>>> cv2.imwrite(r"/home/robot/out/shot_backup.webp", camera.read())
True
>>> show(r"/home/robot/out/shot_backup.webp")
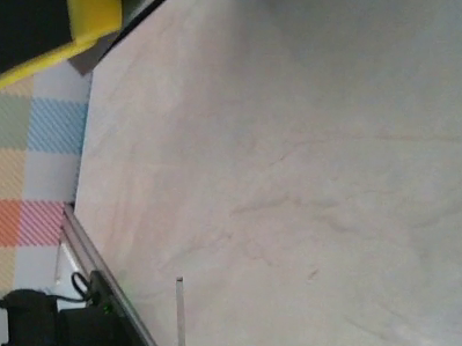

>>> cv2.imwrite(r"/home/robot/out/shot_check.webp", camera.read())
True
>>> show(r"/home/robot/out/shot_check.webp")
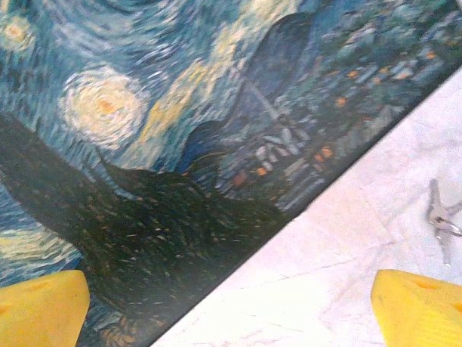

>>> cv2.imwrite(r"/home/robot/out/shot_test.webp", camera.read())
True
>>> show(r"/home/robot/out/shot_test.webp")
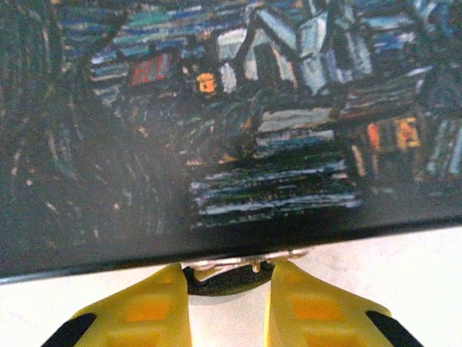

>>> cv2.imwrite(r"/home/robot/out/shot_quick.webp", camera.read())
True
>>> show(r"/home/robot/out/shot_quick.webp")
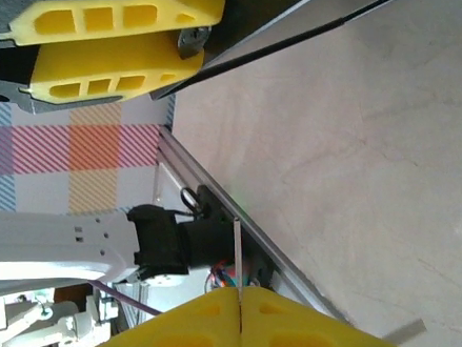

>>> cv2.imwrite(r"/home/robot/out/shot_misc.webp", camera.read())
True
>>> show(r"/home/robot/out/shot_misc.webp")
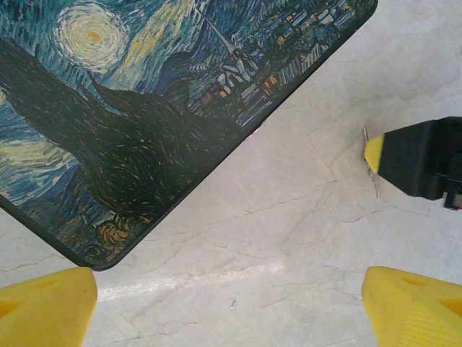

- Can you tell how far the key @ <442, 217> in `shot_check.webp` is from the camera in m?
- 0.257 m
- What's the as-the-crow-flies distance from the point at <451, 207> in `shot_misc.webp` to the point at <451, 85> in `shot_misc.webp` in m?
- 0.193 m
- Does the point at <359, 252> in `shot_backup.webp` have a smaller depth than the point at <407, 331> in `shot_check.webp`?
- no
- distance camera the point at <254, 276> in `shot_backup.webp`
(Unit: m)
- 0.319 m
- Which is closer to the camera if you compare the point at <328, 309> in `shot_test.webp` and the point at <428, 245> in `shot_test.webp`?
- the point at <328, 309> in `shot_test.webp`
